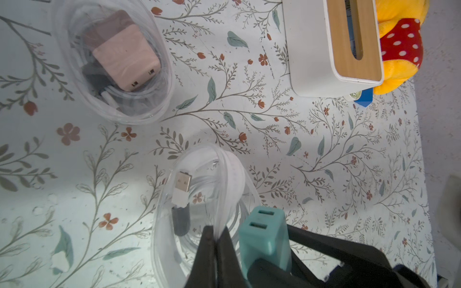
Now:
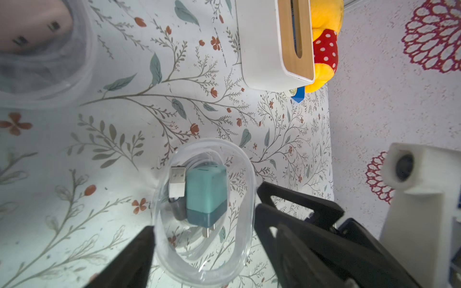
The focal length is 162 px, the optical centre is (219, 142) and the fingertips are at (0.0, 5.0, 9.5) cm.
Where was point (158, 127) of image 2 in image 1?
[212, 136]
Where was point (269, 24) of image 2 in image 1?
[318, 32]
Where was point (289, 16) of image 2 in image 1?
[343, 19]
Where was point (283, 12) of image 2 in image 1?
[335, 17]
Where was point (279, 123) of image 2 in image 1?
[337, 130]
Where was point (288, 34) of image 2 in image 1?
[343, 37]
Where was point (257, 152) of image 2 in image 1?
[308, 161]
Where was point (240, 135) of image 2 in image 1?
[289, 143]
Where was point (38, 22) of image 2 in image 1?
[144, 72]
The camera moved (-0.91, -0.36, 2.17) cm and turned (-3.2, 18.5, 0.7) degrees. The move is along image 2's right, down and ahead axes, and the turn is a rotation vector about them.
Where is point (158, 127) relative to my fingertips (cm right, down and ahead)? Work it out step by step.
In image 1: (212, 136)
Lens distortion: small
Corrected for the turn = (212, 136) rotated by (3.2, -18.5, -0.7) degrees = (157, 127)
Shift in x = 157 - 158 = -1 px, too small to triangulate
Depth by eye ≈ 14.9 cm
Right of the camera = (x - centre x) · depth / focal length = (158 - 219) · 14.9 / 162 = -5.6 cm
Down from the camera = (y - centre y) · depth / focal length = (127 - 142) · 14.9 / 162 = -1.4 cm
Offset = (right, down, depth) - fingertips = (-5.6, -1.4, 14.9) - (0.0, 5.0, 9.5) = (-5.6, -6.4, 5.4) cm
Between the fingers? no
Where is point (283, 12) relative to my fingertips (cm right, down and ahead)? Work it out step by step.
In image 1: (335, 17)
Lens distortion: small
Corrected for the turn = (335, 17) rotated by (3.2, -18.5, -0.7) degrees = (271, 22)
Shift in x = 271 - 283 = -12 px
Pixels from centre = 271 - 219 = 52 px
Depth = (focal length · move right - pixels from centre · move ahead) / shift = (162 · (-0.91) - 52 · 2.17) / (-12) = (-147.42 - 112.84) / (-12) = -260.26 / (-12) = 21.7 cm
Right of the camera ≈ 8.7 cm
Down from the camera ≈ -16.5 cm
Offset = (right, down, depth) - fingertips = (8.7, -16.5, 21.7) - (0.0, 5.0, 9.5) = (8.7, -21.5, 12.2) cm
Between the fingers? no
